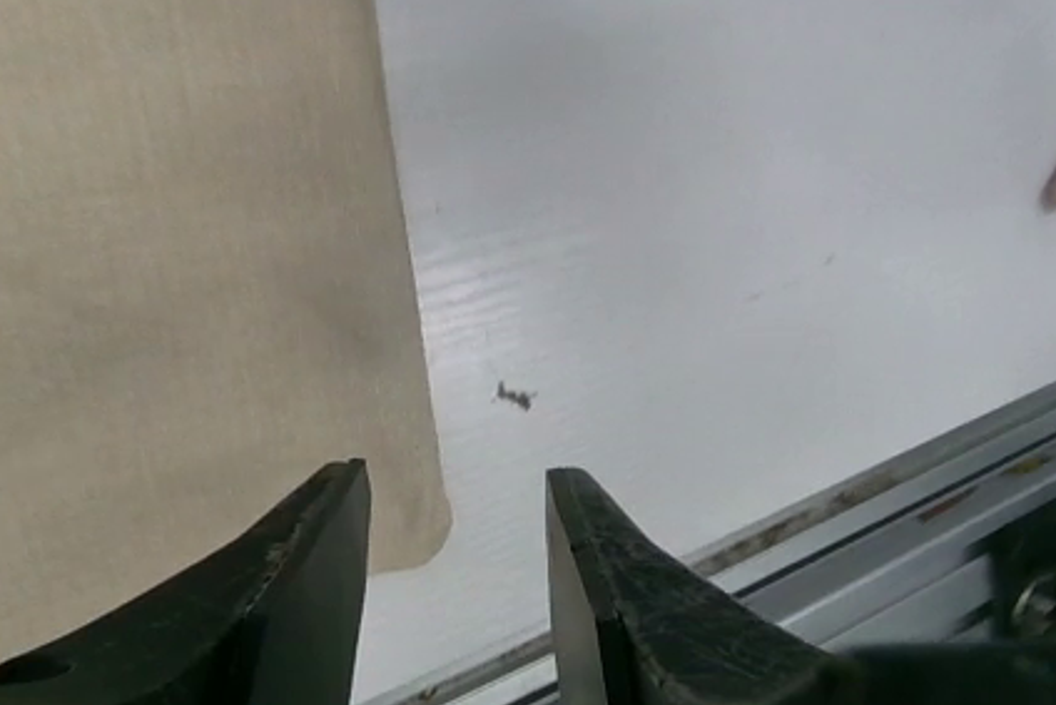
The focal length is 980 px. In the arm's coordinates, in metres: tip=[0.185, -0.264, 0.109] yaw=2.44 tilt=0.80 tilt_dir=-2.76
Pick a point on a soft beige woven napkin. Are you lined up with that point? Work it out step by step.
Soft beige woven napkin: pixel (51, 282)
Going straight down, the gripper lands at: (290, 371)
Offset right in the picture: about -0.052 m
Offset up in the picture: about 0.024 m
Picture right, in the arm's axes = (cos(yaw), sin(yaw)) = (cos(2.44), sin(2.44)) = (-0.764, 0.645)
Picture up, in the arm's axes = (-sin(yaw), cos(yaw)) = (-0.645, -0.764)
Move = offset right * picture right + offset up * picture up = -0.052 * (-0.764, 0.645) + 0.024 * (-0.645, -0.764) = (0.024, -0.052) m
Goal = tip + move = (0.185, -0.264) + (0.024, -0.052) = (0.209, -0.316) m
Distance to move = sqrt(0.024^2 + (-0.052)^2) = 0.057 m
Lined up (within 0.02 m)? 0.057 >= 0.02, so no
